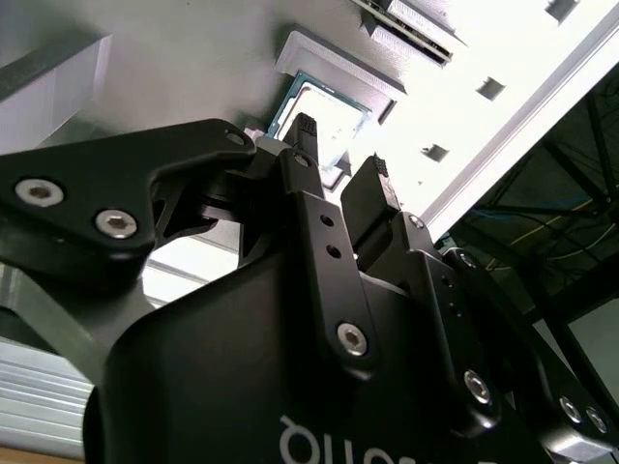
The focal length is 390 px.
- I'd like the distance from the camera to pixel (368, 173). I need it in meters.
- 0.156m.
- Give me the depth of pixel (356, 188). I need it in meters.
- 0.159m.
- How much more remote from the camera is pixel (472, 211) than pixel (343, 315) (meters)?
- 1.157m.
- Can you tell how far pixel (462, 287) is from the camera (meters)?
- 0.119m.
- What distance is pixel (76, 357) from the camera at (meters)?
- 0.064m.
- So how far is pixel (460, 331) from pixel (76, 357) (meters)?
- 0.078m.
